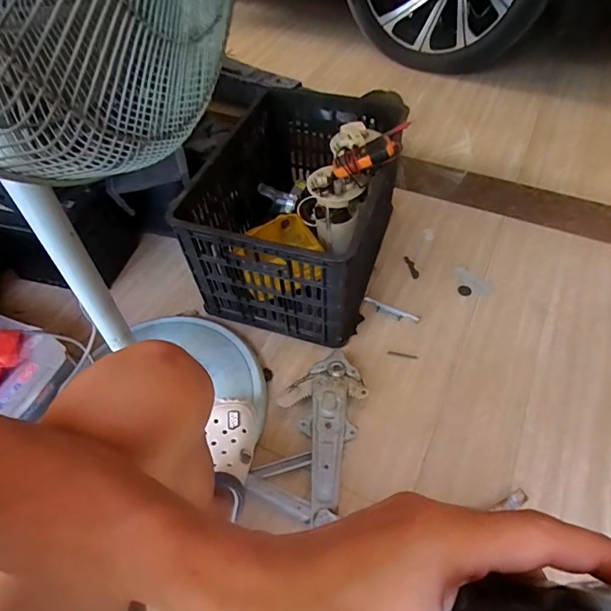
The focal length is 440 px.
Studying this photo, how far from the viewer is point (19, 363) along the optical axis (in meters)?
0.737

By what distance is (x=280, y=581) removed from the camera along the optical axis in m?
0.167

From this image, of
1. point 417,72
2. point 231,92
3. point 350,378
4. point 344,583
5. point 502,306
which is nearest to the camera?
point 344,583

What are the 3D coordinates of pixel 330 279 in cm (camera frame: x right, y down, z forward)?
(4.0, -4.2, 70.7)

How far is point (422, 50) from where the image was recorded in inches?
56.67

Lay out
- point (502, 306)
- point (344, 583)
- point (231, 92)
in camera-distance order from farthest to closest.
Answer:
point (231, 92) → point (502, 306) → point (344, 583)

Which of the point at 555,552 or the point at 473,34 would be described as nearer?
the point at 555,552

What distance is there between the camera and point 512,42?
4.440ft

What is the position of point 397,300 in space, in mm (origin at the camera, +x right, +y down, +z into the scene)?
(195, -10, 928)

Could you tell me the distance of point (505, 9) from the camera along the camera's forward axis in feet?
4.234

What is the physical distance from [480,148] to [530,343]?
2.125ft

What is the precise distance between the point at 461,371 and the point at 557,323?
234 mm

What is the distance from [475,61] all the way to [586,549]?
5.178 feet

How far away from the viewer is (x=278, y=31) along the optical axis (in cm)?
161.6

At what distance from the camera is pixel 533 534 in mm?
162

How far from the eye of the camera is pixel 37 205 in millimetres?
436

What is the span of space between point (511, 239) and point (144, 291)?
85.0 cm

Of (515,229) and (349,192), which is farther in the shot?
(515,229)

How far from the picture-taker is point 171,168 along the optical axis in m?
0.819

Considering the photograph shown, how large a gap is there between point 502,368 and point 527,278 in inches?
9.39

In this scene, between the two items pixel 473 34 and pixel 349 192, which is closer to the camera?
pixel 349 192

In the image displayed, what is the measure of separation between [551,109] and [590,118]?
10.8cm

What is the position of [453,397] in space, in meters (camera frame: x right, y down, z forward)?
(0.274, 0.170, 0.807)
